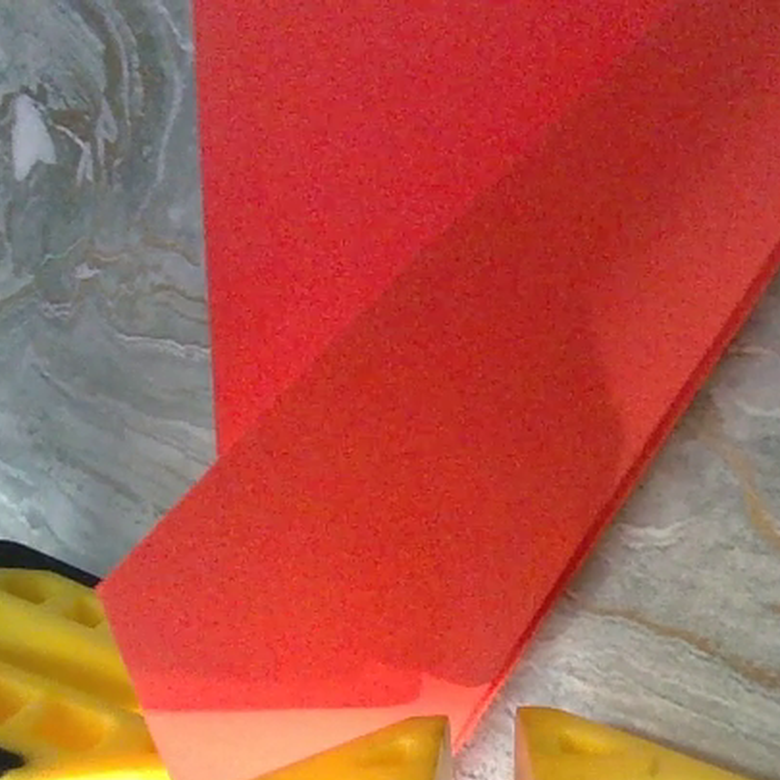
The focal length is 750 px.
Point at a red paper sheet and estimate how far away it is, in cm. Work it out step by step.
Pixel: (361, 569)
Edge pixels: (416, 261), (640, 470)
Span in the image = sqrt((640 - 416)**2 + (470 - 261)**2) = 306 px
Real span ~ 4.2 cm
Distance = focal length * real span / span in the image = 750 * 4.2 / 306 = 10.3 cm
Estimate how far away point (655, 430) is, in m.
0.089
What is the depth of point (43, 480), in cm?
19.9
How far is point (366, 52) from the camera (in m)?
0.106
